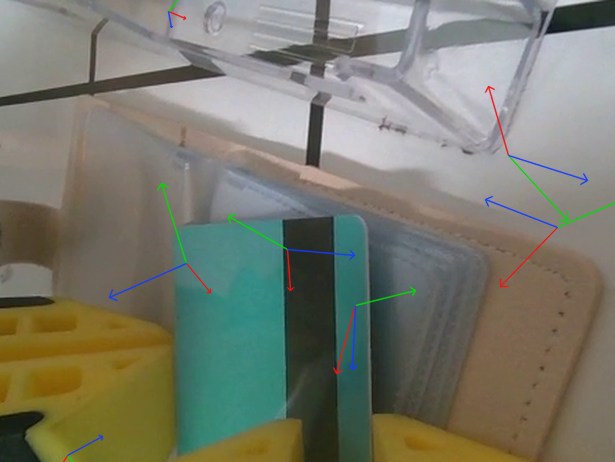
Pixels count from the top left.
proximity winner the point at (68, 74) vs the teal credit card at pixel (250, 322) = The teal credit card at pixel (250, 322).
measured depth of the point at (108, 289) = 17.1 cm.
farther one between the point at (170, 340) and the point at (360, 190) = The point at (170, 340).
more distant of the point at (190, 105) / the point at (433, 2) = The point at (190, 105).
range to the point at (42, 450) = 9.4 cm.
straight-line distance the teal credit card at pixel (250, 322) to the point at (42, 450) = 4.2 cm.
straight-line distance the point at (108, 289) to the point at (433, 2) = 12.7 cm.
